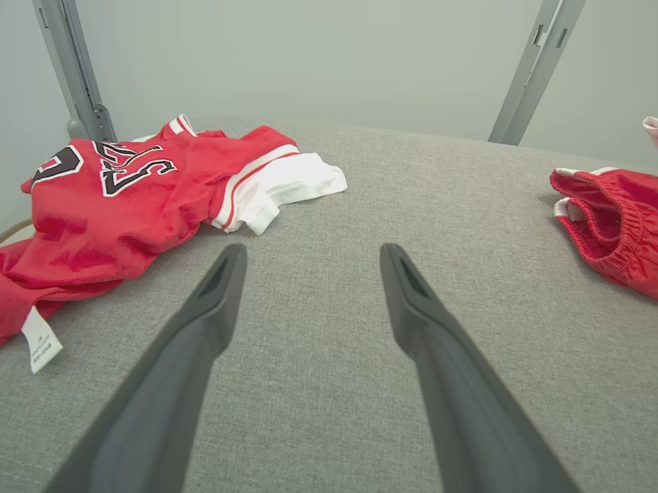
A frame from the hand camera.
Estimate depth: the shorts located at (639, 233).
26.5 cm.

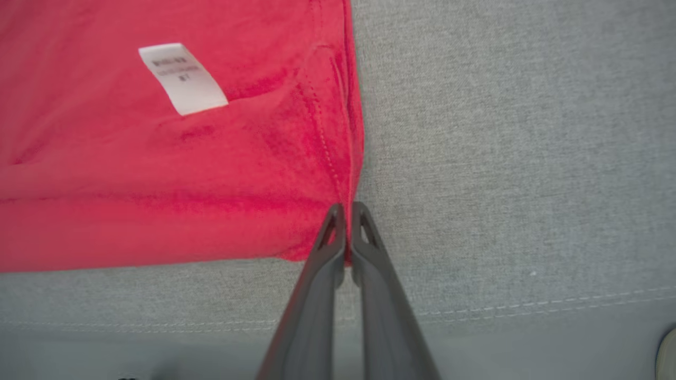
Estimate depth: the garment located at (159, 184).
14.2 cm.

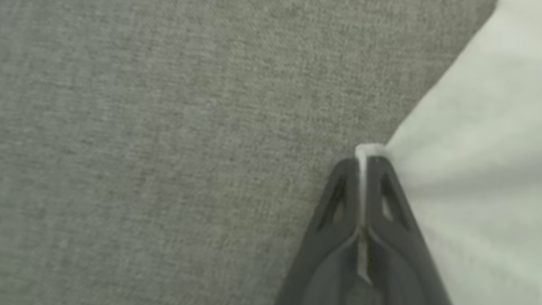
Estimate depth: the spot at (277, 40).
10.1 cm.

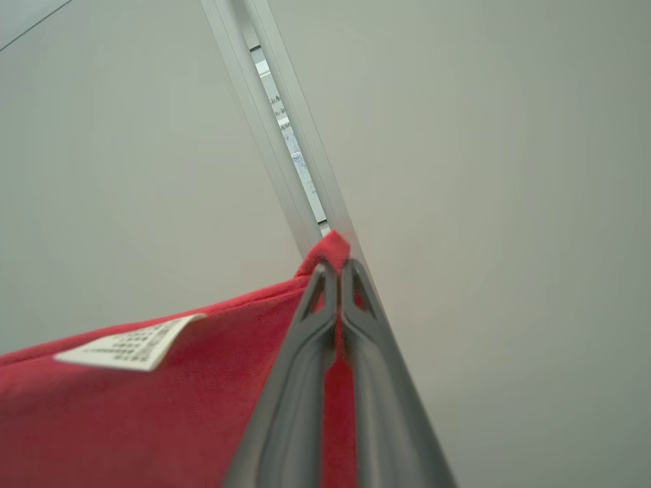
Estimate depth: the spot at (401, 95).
45.6 cm.

